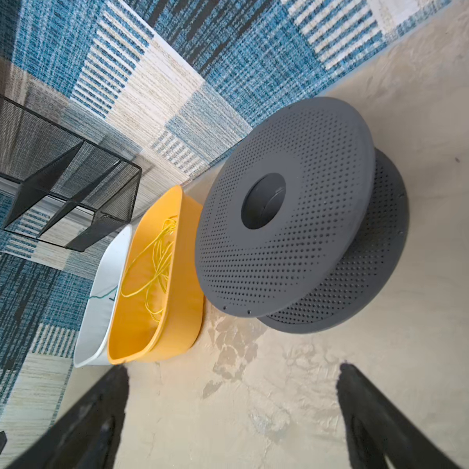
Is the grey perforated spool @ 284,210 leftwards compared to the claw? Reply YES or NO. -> NO
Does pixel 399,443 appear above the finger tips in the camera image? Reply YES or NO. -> NO
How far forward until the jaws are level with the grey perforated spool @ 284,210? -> 141 millimeters
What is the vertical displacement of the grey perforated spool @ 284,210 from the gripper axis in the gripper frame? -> Up: 3 millimeters
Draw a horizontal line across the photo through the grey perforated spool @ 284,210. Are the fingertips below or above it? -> Below
